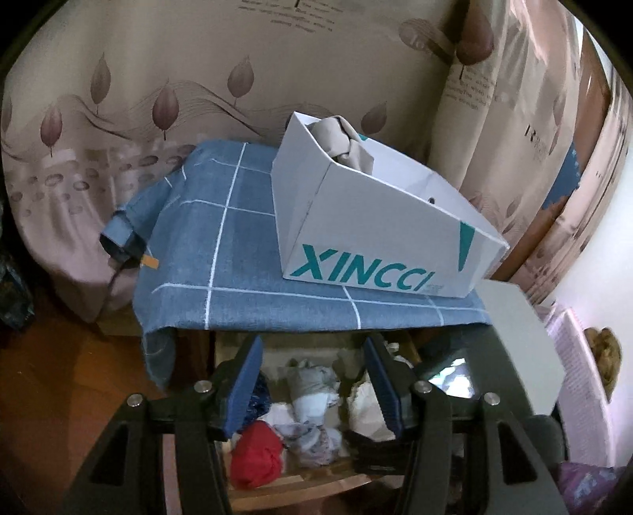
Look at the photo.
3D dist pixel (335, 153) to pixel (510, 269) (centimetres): 169.4
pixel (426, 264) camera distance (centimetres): 24.4
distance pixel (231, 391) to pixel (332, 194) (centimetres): 14.3
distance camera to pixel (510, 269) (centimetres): 125.0
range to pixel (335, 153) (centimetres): 20.7
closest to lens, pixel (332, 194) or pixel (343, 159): pixel (332, 194)
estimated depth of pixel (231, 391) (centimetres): 7.5
